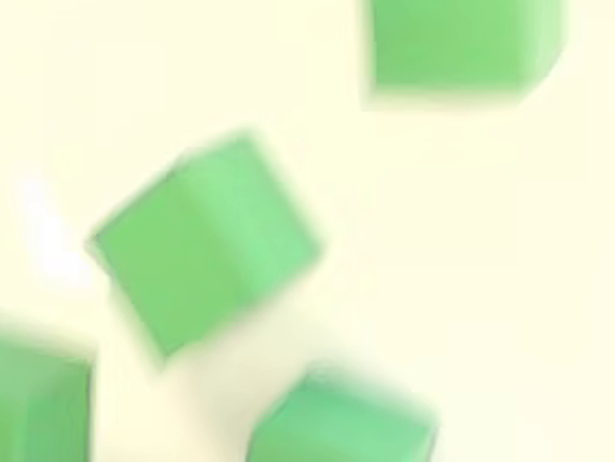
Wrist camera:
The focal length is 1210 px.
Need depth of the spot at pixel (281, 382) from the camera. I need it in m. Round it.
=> The spot at pixel (281, 382) is at a depth of 0.20 meters.
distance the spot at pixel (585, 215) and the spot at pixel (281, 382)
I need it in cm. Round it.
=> The 3D distance between the spot at pixel (585, 215) and the spot at pixel (281, 382) comes to 6 centimeters.
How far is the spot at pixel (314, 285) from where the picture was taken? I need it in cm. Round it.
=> Along the camera's viewing axis, the spot at pixel (314, 285) is 19 centimeters out.
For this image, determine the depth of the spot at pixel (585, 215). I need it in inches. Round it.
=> Looking through the camera, the spot at pixel (585, 215) is about 7 inches away.
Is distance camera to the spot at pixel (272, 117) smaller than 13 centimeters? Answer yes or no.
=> No.
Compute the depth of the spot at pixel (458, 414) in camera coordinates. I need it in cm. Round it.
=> From the viewpoint of this photo, the spot at pixel (458, 414) is 18 centimeters away.
